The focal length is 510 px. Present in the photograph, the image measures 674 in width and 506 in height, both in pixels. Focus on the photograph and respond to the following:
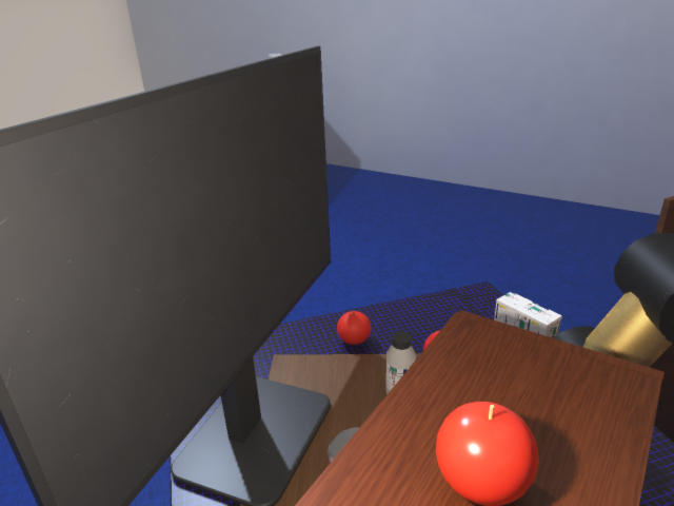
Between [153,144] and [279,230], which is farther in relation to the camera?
[279,230]

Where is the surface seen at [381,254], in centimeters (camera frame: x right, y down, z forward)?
(26.1, 0.9, 298.7)

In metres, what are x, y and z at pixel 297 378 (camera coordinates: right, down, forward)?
(-0.068, 0.218, 0.886)

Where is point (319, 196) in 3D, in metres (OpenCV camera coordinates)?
(-0.029, -0.095, 0.864)

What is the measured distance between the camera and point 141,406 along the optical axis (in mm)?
512

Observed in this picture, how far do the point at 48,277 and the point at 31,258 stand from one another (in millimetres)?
22

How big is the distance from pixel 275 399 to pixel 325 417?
0.295ft

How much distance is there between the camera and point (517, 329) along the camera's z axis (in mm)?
502

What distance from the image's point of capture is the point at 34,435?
39.9 cm

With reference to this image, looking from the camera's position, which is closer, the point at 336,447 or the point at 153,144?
the point at 153,144

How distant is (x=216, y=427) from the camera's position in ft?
2.56

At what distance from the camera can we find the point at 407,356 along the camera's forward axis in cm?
79.5

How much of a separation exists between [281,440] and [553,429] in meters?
0.46

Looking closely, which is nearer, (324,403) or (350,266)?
(324,403)

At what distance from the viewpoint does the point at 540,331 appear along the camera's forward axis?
721 millimetres

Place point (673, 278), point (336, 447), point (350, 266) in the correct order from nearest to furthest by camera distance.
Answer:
point (673, 278) < point (336, 447) < point (350, 266)

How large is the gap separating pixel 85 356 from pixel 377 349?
0.60 metres

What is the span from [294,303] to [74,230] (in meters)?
0.46

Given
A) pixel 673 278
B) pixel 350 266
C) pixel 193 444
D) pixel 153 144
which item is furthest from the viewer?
pixel 350 266

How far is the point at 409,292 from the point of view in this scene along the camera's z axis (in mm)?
2605

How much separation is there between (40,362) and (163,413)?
0.18 metres

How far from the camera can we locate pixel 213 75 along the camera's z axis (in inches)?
21.58

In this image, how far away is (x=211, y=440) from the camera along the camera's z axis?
2.489ft
